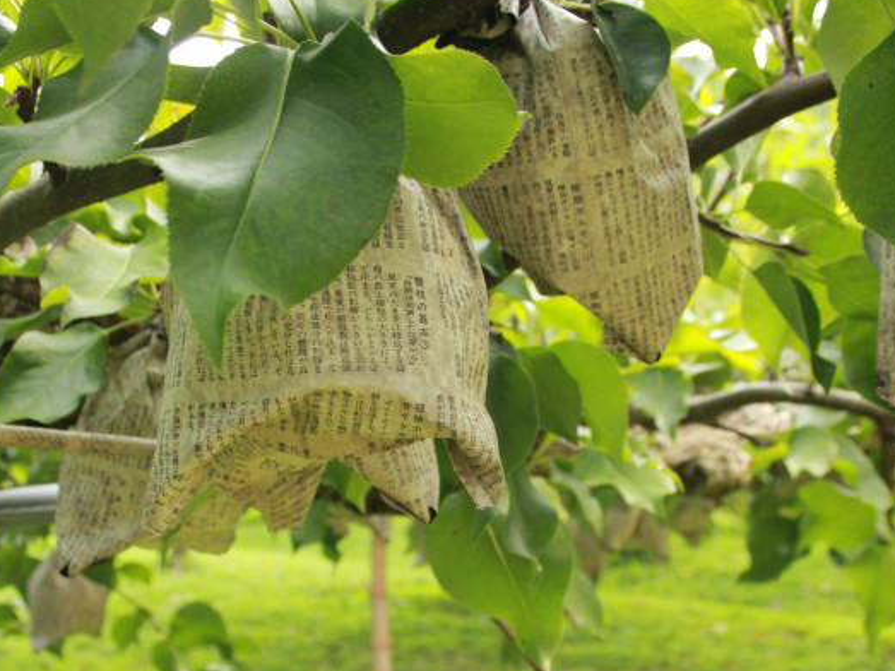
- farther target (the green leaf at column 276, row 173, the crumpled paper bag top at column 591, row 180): The crumpled paper bag top.
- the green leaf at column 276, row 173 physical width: 3.1 inches.
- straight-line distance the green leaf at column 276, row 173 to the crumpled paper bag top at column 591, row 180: 7.9 inches.
